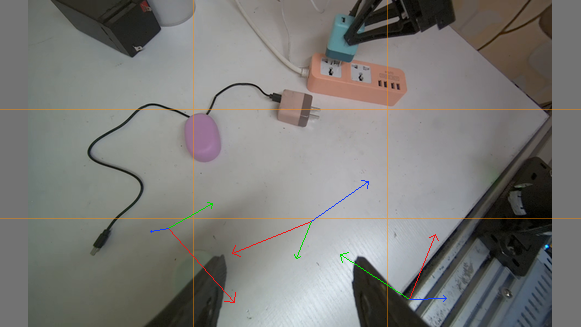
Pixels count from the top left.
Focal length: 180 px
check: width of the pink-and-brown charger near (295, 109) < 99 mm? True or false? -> True.
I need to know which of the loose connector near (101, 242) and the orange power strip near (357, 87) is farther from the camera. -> orange power strip
